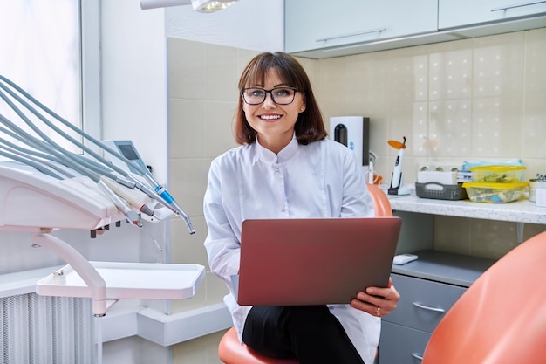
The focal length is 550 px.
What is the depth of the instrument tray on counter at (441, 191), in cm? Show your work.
Endpoints: (415, 189), (466, 192)
Real size ≈ 21.0 cm
Size in pixels = √((466 − 415)² + (192 − 189)²) = 51 px
Distance from the camera = focal length × real size / size in pixels = 550 × 21.0 / 51 = 226.5 cm
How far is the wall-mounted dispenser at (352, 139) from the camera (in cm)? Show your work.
Endpoints: (361, 116), (361, 165)
Real size ≈ 24.4 cm
Size in pixels = 165 − 116 = 49 px
Distance from the camera = focal length × real size / size in pixels = 550 × 24.4 / 49 = 273.9 cm
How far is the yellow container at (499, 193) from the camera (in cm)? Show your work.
Endpoints: (462, 186), (529, 186)
Real size ≈ 26.0 cm
Size in pixels = 529 − 462 = 67 px
Distance from the camera = focal length × real size / size in pixels = 550 × 26.0 / 67 = 213.4 cm
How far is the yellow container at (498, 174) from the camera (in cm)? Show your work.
Endpoints: (470, 170), (525, 170)
Real size ≈ 22.0 cm
Size in pixels = 525 − 470 = 55 px
Distance from the camera = focal length × real size / size in pixels = 550 × 22.0 / 55 = 220.0 cm
